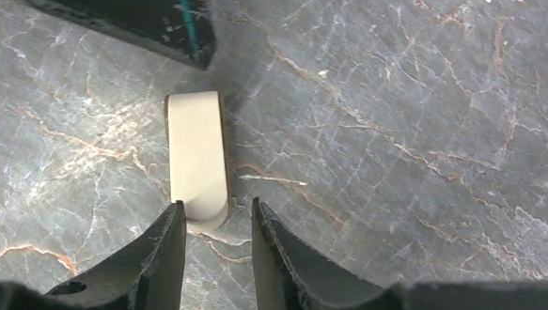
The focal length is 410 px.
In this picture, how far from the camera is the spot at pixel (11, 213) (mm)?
Looks like 194 mm.
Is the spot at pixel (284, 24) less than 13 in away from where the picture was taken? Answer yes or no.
yes
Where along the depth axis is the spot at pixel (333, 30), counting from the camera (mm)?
I'd say 210 mm.
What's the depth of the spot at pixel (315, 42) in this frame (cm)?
Close to 20.9 cm.
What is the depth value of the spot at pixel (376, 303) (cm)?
About 4.1 cm from the camera.
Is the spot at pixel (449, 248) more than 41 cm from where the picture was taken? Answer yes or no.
no
